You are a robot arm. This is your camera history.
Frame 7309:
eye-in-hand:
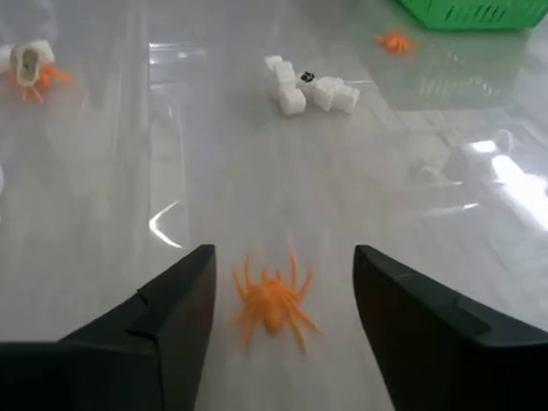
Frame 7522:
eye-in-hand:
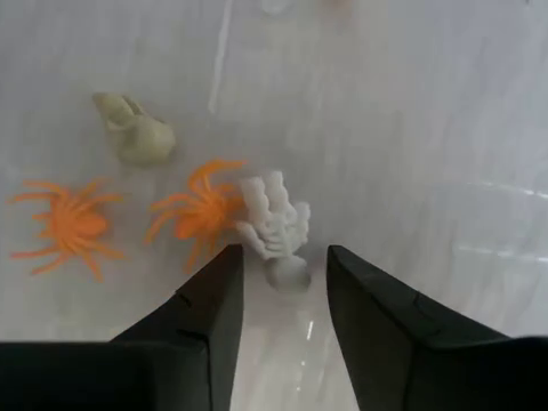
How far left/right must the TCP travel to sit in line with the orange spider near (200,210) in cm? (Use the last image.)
Left 2.8 cm
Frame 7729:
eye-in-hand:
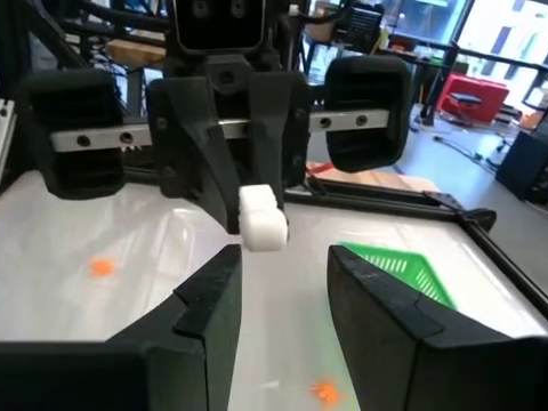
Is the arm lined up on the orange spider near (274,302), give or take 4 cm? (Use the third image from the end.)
Yes
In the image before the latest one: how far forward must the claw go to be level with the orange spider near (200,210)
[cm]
0.8 cm
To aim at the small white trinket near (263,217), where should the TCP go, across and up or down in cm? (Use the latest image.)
Left 0.9 cm and up 0.9 cm
